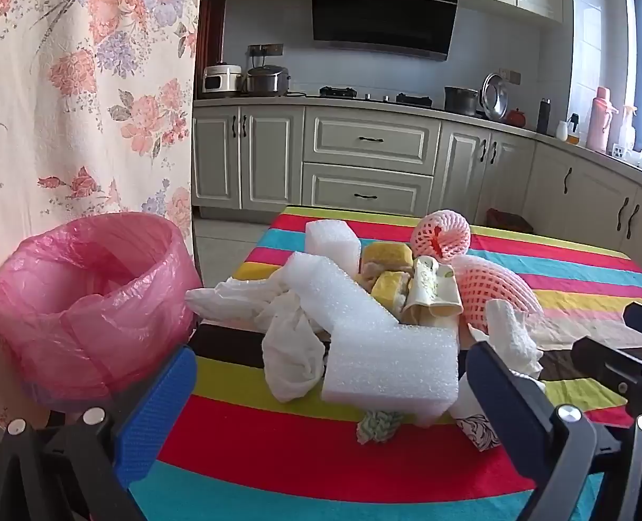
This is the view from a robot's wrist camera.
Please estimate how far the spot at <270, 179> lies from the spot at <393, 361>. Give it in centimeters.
Estimated: 179.7 cm.

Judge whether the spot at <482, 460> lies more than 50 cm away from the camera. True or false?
false

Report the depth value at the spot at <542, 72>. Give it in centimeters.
Somewhere near 160.3 cm.

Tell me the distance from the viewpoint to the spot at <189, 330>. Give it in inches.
It's 12.8 in away.

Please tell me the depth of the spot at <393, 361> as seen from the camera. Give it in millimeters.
Maybe 189 mm.

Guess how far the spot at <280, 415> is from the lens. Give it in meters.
The camera is 0.229 m from the spot at <280, 415>.

